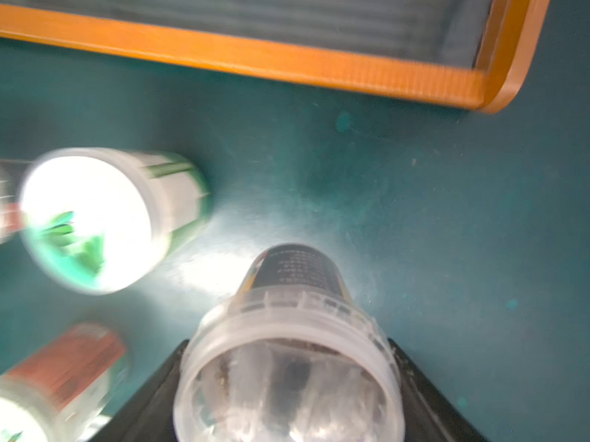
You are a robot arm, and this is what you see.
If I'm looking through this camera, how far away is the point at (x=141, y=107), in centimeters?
Its depth is about 20.9 centimeters.
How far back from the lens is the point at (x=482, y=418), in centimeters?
Around 25.5 centimeters.
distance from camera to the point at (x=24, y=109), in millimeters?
Its depth is about 213 millimeters.
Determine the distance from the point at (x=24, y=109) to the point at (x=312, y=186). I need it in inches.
Roughly 10.8 inches in a straight line.
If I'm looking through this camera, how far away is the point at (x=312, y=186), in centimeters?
Somewhere near 21.7 centimeters.
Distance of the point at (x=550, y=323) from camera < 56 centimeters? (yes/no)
Yes.
